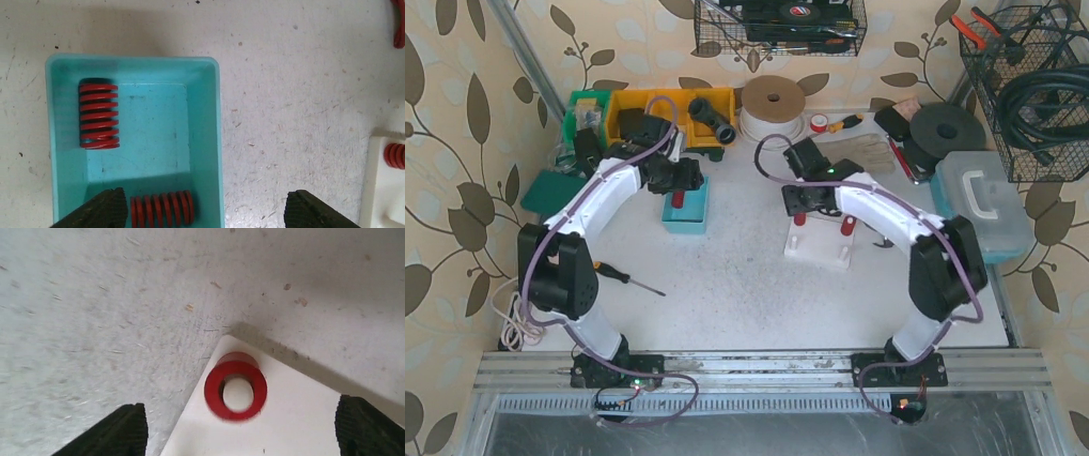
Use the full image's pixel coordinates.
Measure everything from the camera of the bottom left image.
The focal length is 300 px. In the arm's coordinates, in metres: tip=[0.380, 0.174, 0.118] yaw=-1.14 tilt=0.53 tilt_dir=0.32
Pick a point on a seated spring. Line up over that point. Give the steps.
Seated spring: pixel (236, 391)
Spot straight below the gripper: (232, 390)
Error right in the picture ≈ 0.002 m
Error up in the picture ≈ -0.001 m
Picture right, in the arm's axes = (cos(yaw), sin(yaw)) = (cos(-1.14), sin(-1.14)) = (0.418, -0.909)
Picture up, in the arm's axes = (-sin(yaw), cos(yaw)) = (0.909, 0.418)
Move = error right · picture right + error up · picture up = 0.002 · (0.418, -0.909) + (-0.001) · (0.909, 0.418) = (0.000, -0.002) m
New position = tip + move = (0.380, 0.174) + (0.000, -0.002) = (0.380, 0.172) m
Length of the move = √(0.000² + (-0.002)²) = 0.002 m
Lined up already (within 0.02 m)? 0.002 < 0.02, so yes
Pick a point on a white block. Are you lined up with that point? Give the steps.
White block: pixel (298, 452)
Spot straight below the gripper: (232, 390)
Error right in the picture ≈ 0.045 m
Error up in the picture ≈ -0.053 m
Picture right, in the arm's axes = (cos(yaw), sin(yaw)) = (cos(-1.14), sin(-1.14)) = (0.418, -0.909)
Picture up, in the arm's axes = (-sin(yaw), cos(yaw)) = (0.909, 0.418)
Move = error right · picture right + error up · picture up = 0.045 · (0.418, -0.909) + (-0.053) · (0.909, 0.418) = (-0.029, -0.063) m
New position = tip + move = (0.380, 0.174) + (-0.029, -0.063) = (0.351, 0.111) m
Length of the move = √((-0.029)² + (-0.063)²) = 0.069 m
Lined up (within 0.02 m)? 0.069 ≥ 0.02, so no
